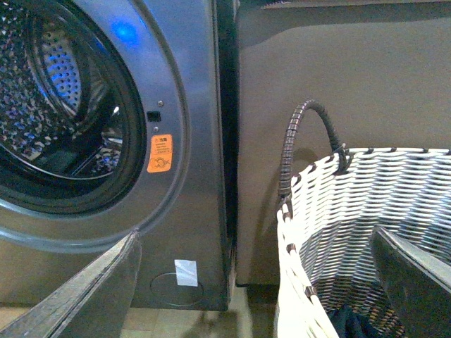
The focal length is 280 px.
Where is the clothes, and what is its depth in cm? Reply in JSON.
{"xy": [349, 326], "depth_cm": 47.7}
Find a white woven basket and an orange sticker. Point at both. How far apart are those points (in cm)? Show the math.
White woven basket: pixel (366, 191), depth ≈ 40.3 cm
Orange sticker: pixel (160, 154), depth ≈ 41.9 cm
Gap across the image ≈ 30.6 cm
Depth gap = 41.9 - 40.3 = 1.6 cm
Straight-line distance = sqrt(gap across the image^2 + depth gap^2) = sqrt(30.6^2 + 1.6^2) = 30.6 cm
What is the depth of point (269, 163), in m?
0.431
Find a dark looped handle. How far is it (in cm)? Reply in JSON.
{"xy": [288, 154], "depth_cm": 27.0}
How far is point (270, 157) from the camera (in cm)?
42.6
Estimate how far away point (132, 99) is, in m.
0.381
